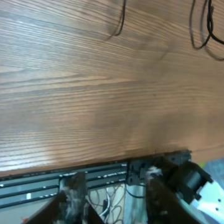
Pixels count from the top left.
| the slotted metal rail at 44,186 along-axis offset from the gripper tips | 228 mm |
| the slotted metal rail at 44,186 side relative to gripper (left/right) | left |
